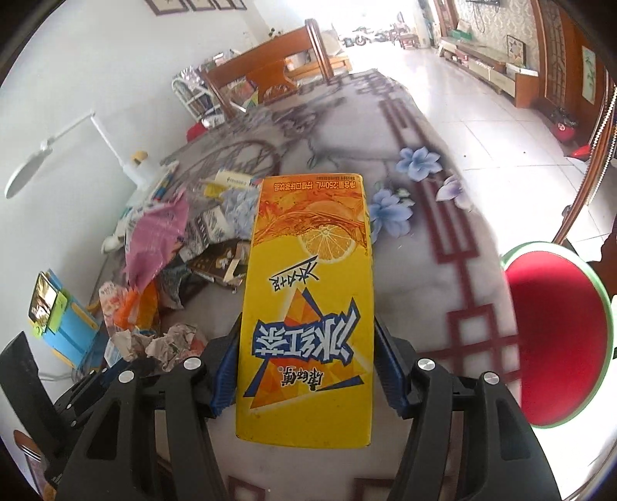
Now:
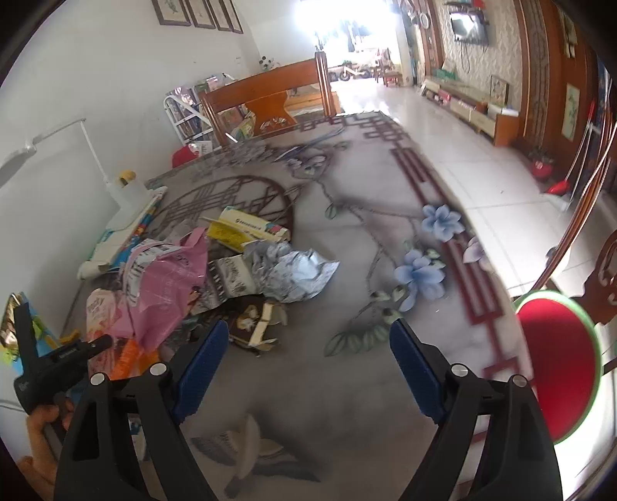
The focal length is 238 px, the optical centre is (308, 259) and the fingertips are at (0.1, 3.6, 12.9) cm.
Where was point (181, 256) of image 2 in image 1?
[168, 212]
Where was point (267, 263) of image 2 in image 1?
[236, 207]
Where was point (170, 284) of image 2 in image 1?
[157, 235]
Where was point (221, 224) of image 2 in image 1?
[214, 184]
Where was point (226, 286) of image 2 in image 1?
[208, 233]
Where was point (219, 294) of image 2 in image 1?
[204, 241]
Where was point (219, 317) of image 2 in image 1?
[201, 261]
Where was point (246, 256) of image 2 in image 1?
[224, 205]
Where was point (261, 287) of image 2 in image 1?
[237, 231]
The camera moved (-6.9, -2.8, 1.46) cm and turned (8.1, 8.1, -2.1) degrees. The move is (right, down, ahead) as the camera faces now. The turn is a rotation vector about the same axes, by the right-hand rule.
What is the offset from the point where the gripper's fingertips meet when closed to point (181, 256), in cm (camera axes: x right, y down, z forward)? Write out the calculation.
In image 1: (168, 212)
Lens distortion: too large to triangulate
Estimated depth ≈ 19.3 cm
Right of the camera ≈ -11.5 cm
Down from the camera ≈ -0.3 cm
From the fingertips = (right, down, depth) − fingertips = (-11.5, -0.3, 19.3) − (0.1, 3.6, 12.9) = (-11.6, -3.9, 6.4) cm
Would the fingertips close on that exact spot? no
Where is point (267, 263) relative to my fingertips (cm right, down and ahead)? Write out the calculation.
In image 1: (236, 207)
Lens distortion: small
Without the rotation = (236, 207) rotated by (-8.1, -8.1, 2.1) degrees = (201, 236)
Disparity in x = 201 − 267 = -66 px
Pixels from centre = 201 − 308 = -107 px
Depth = (focal length × move right − pixels from centre × move ahead) ÷ disparity = (238 × (-6.9) − (-107) × 1.46) ÷ (-66) = (-1642.2 − (-156.22)) ÷ (-66) = -1485.98 ÷ (-66) = 22.5 cm
Right of the camera = (x − centre x) × depth ÷ focal length = (267 − 308) × 22.5 ÷ 238 = -3.9 cm
Down from the camera = (y − centre y) × depth ÷ focal length = (263 − 259) × 22.5 ÷ 238 = 0.4 cm
From the fingertips = (right, down, depth) − fingertips = (-3.9, 0.4, 22.5) − (0.1, 3.6, 12.9) = (-4.0, -3.2, 9.6) cm
Would the fingertips close on that exact spot? no
